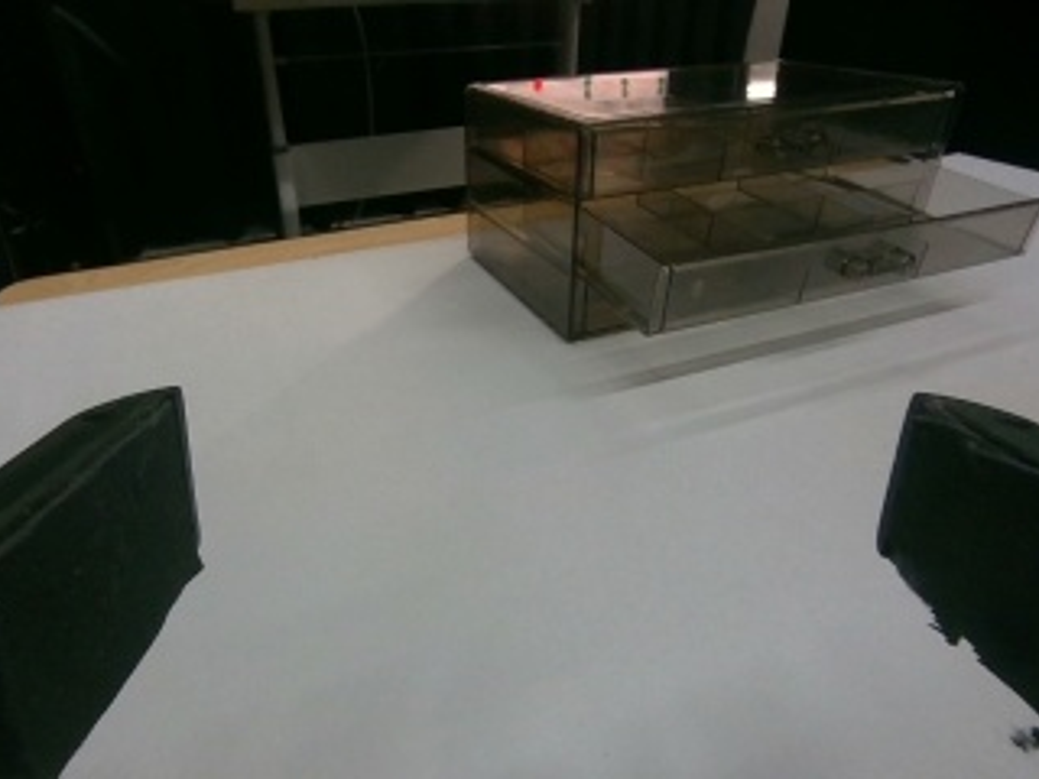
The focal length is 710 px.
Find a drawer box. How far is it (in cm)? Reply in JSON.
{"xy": [709, 180], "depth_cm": 34.1}
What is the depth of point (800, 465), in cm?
27.4
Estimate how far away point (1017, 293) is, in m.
0.40
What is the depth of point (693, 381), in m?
0.33
